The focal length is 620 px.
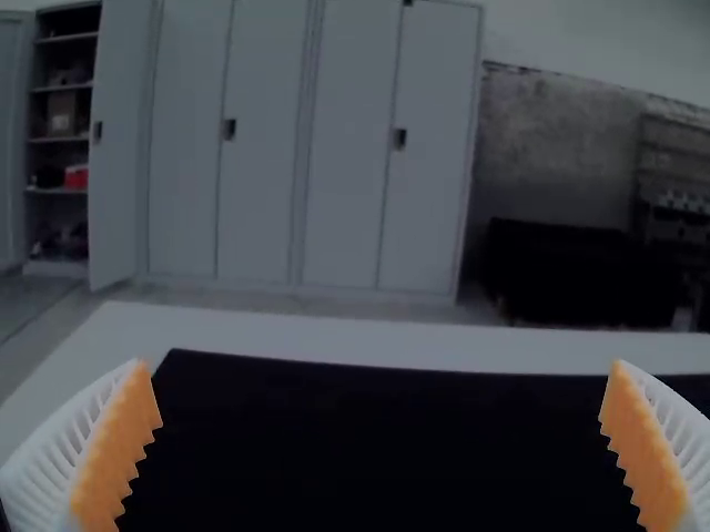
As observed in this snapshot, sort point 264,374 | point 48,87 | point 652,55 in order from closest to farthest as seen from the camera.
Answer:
point 264,374 < point 48,87 < point 652,55

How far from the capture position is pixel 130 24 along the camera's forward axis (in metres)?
2.98

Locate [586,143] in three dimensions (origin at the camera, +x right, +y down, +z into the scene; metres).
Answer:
(1.411, -0.947, 4.046)

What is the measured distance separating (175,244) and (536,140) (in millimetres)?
2493

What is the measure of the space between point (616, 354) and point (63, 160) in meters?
3.98

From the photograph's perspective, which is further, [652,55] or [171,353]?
[652,55]

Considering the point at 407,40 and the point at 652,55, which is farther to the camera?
the point at 652,55

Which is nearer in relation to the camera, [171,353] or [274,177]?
[171,353]

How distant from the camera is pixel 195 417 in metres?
0.73

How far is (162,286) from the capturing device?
3633mm

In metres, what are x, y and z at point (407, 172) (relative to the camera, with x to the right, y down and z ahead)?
(0.119, -0.608, 3.521)

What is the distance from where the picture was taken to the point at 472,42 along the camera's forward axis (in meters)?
3.31

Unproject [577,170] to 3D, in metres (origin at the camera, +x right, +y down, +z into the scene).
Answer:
(1.348, -0.758, 4.100)

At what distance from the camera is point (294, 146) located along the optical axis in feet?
11.32

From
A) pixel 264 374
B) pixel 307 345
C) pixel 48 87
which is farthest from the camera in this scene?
pixel 48 87

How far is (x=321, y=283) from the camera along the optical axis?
3701 millimetres

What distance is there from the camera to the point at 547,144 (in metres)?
4.04

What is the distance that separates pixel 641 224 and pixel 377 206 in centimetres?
193.7

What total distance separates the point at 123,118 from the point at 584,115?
305.7 centimetres

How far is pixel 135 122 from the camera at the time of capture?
329.8 cm

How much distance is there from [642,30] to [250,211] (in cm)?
309.4

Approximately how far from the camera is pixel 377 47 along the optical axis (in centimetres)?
330.2

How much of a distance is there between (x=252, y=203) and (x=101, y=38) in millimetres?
1403
